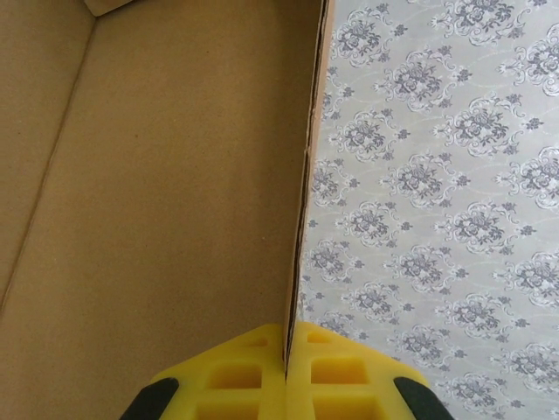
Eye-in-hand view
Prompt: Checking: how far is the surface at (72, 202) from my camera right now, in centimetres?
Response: Approximately 17.7 cm.

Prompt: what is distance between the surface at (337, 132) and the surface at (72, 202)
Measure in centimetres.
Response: Approximately 34.1 cm.

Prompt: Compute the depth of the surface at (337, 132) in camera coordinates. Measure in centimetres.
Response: Approximately 44.7 cm.

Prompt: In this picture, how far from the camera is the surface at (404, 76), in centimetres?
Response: Approximately 39.4 cm.

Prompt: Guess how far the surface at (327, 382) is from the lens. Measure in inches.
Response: Approximately 2.9 in.

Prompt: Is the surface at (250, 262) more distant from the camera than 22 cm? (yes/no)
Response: No.

